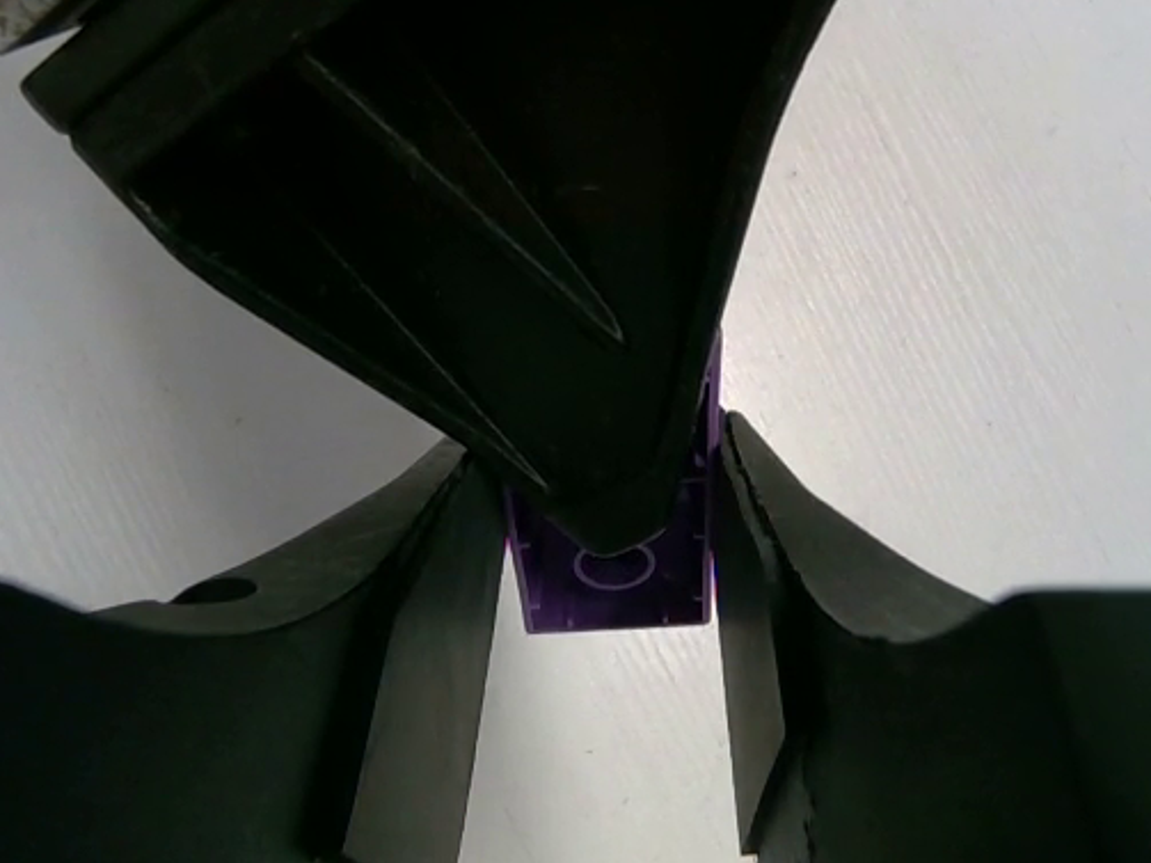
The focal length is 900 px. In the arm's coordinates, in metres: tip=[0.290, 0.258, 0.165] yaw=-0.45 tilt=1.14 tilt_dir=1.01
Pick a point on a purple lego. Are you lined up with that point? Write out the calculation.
Purple lego: pixel (657, 582)
Going straight down, the gripper lands at: (612, 431)
Error right in the picture ≈ 0.010 m
Error up in the picture ≈ -0.024 m
Picture right, in the arm's axes = (cos(yaw), sin(yaw)) = (cos(-0.45), sin(-0.45)) = (0.900, -0.435)
Picture up, in the arm's axes = (-sin(yaw), cos(yaw)) = (0.435, 0.900)
Move = error right · picture right + error up · picture up = 0.010 · (0.900, -0.435) + (-0.024) · (0.435, 0.900) = (-0.001, -0.026) m
New position = tip + move = (0.290, 0.258) + (-0.001, -0.026) = (0.289, 0.232) m
Length of the move = √((-0.001)² + (-0.026)²) = 0.026 m
Lined up (within 0.02 m)? 0.026 ≥ 0.02, so no
